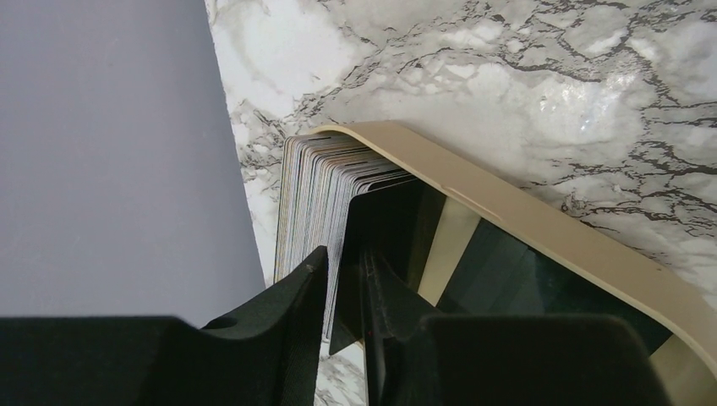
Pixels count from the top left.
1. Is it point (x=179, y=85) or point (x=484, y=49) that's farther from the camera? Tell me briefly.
Point (x=179, y=85) is deeper.
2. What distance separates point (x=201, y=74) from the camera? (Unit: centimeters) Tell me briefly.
Somewhere near 31.9cm.
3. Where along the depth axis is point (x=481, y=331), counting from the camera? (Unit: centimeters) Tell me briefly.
Somewhere near 3.3cm.
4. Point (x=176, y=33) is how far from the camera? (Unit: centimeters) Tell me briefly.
About 30.3cm.
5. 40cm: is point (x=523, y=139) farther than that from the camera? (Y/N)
N.
